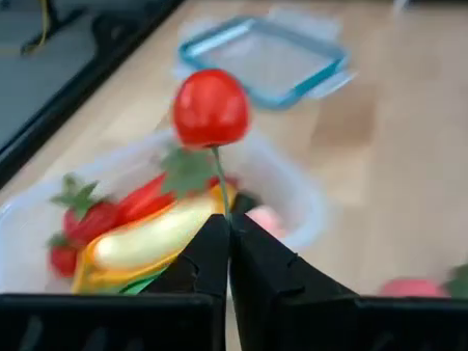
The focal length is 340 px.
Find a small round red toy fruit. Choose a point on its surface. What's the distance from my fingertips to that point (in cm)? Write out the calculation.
Where the fingertips would meet: pixel (228, 229), depth ≈ 11.0 cm
Small round red toy fruit: pixel (211, 104), depth ≈ 9.5 cm
Ahead = object depth − fingertip depth = 9.5 − 11.0 = -1.5 cm
Right of the fingertips ≈ -0.6 cm
Down from the fingertips ≈ -3.8 cm
Total distance = √(ahead² + right² + down²) = √((-1.5)² + (-0.6)² + (-3.8)²) = 4.1 cm
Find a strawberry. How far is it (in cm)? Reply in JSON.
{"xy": [91, 214], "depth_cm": 19.8}
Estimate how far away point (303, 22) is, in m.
0.389
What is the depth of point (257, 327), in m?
0.070
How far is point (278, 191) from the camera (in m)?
0.201
